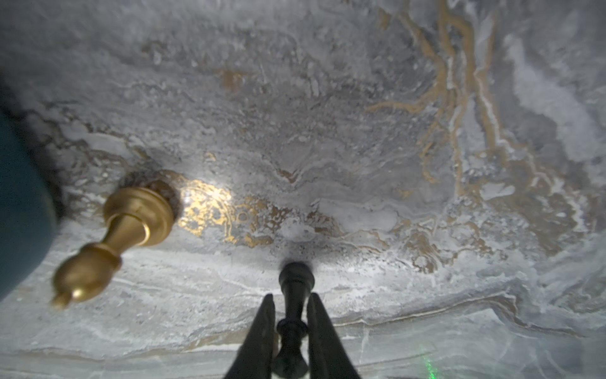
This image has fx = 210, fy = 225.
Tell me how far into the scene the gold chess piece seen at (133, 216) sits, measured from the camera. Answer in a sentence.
The gold chess piece seen at (133, 216) sits 79 millimetres from the camera.
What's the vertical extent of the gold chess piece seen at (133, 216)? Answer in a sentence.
In this pose, the height of the gold chess piece seen at (133, 216) is 37 millimetres.
